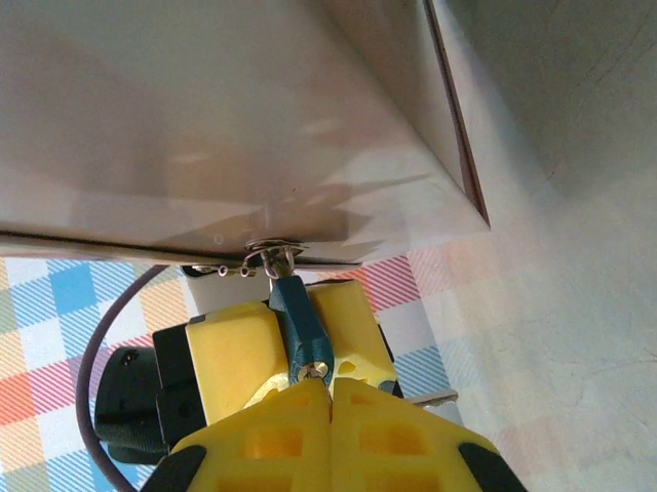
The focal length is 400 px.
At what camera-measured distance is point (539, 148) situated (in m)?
0.177

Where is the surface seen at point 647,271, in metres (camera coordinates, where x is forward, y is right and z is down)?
(0.135, 0.109, 0.008)

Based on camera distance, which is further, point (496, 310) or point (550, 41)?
point (496, 310)

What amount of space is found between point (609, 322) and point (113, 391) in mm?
247

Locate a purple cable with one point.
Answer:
(98, 338)

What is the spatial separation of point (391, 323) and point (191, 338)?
0.653m

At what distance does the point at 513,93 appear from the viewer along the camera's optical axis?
0.184 m

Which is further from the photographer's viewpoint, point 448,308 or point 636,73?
point 448,308

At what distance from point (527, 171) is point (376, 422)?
16.6cm

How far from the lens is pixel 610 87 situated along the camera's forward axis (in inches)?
4.96

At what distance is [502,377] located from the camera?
0.345 m

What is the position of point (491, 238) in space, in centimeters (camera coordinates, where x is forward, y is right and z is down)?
(27.0, 11.2, -0.6)

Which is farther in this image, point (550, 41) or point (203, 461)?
point (550, 41)

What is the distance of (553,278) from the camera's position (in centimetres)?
20.0

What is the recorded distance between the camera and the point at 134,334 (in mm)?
784

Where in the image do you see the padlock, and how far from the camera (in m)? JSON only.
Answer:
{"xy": [298, 323], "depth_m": 0.098}

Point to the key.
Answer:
(436,397)

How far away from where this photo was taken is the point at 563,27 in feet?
0.455

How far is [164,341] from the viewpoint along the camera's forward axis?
16.6 centimetres

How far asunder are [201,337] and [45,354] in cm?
87.4
